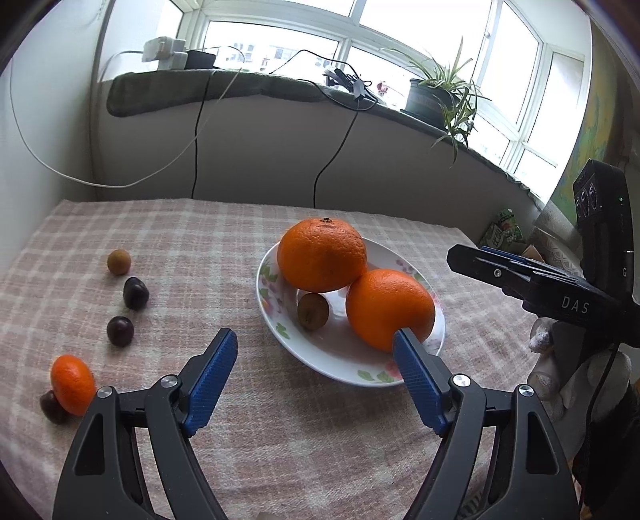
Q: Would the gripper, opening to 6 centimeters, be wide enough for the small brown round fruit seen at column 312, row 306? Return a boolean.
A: True
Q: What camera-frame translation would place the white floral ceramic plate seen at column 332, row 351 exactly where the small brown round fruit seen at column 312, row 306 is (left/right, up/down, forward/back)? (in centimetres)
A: 1.5 left, 3.4 up, 1.1 forward
